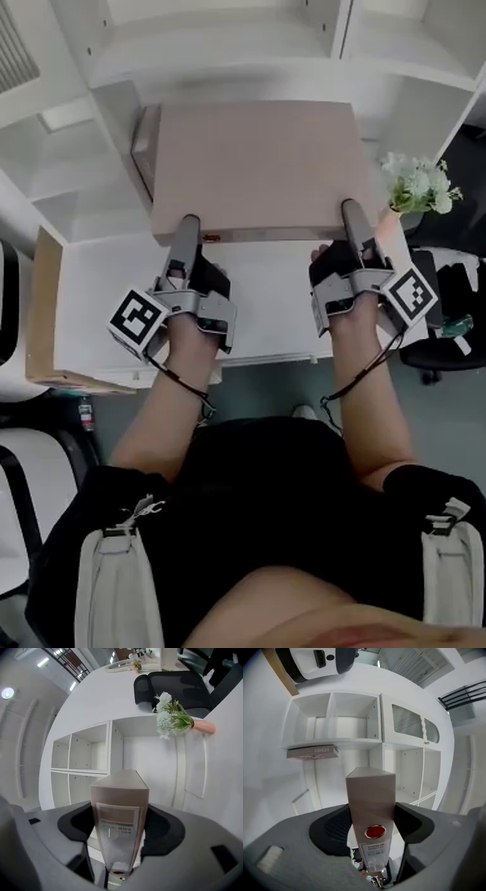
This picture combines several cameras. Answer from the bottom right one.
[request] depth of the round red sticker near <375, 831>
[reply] Depth: 7.9 centimeters.
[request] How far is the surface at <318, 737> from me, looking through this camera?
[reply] I'd say 48.5 centimeters.
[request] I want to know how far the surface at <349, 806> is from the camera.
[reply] I'd say 8.0 centimeters.
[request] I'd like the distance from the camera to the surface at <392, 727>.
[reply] The depth is 31.3 centimeters.
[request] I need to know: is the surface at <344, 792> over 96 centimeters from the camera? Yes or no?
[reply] no
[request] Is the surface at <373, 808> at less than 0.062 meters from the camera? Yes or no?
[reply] no
